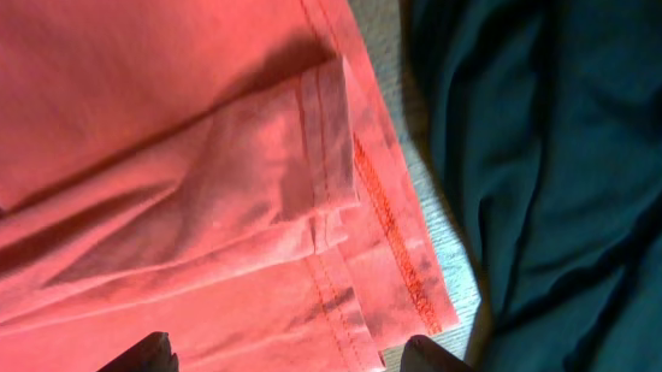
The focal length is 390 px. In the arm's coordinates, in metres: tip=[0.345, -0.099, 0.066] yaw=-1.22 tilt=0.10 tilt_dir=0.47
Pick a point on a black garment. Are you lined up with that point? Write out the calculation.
Black garment: pixel (545, 69)
Spot straight below the gripper: (289, 244)
Gap right in the image ≈ 0.084 m
Gap up in the image ≈ 0.067 m
Image right, in the arm's axes = (cos(yaw), sin(yaw)) = (cos(-1.22), sin(-1.22)) = (0.344, -0.939)
Image up, in the arm's axes = (-sin(yaw), cos(yaw)) = (0.939, 0.344)
Move = gap right × image right + gap up × image up = 0.084 × (0.344, -0.939) + 0.067 × (0.939, 0.344) = (0.092, -0.056) m
Goal = tip + move = (0.345, -0.099) + (0.092, -0.056) = (0.437, -0.155) m
Distance to move = √(0.092² + (-0.056)²) = 0.108 m
Lined up (within 0.02 m)? 0.108 ≥ 0.02, so no
